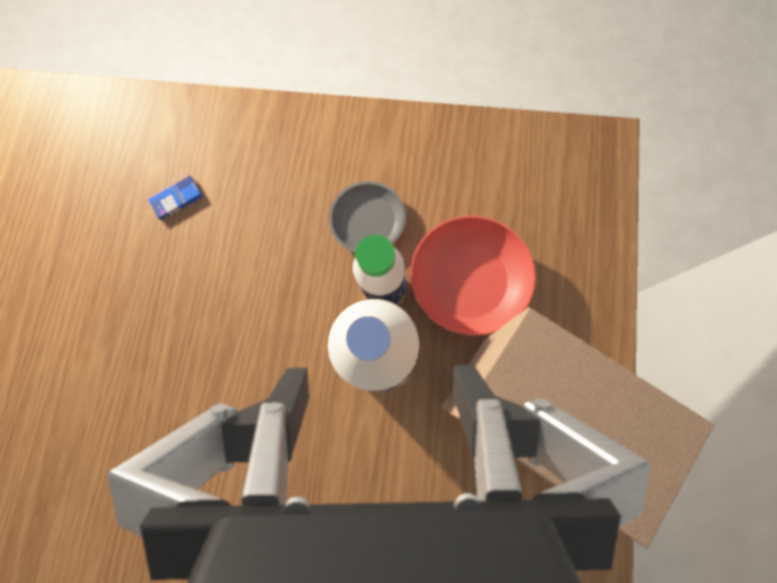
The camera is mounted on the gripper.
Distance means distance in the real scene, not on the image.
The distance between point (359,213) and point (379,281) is 14 cm.
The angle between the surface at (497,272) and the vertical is 90 degrees.
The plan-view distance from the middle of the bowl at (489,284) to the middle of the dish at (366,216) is 12 cm.
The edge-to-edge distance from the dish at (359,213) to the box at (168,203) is 14 cm.
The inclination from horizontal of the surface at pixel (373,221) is 0 degrees.
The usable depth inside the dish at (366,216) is 1 cm.
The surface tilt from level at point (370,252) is 0 degrees.
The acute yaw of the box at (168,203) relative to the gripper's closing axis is 31 degrees.
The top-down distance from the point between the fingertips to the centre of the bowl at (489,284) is 13 cm.
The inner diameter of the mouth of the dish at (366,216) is 7 cm.
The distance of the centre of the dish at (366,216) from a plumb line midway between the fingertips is 18 cm.
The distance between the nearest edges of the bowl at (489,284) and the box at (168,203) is 24 cm.
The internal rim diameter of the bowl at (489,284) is 11 cm.
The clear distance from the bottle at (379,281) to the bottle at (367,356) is 1 cm.
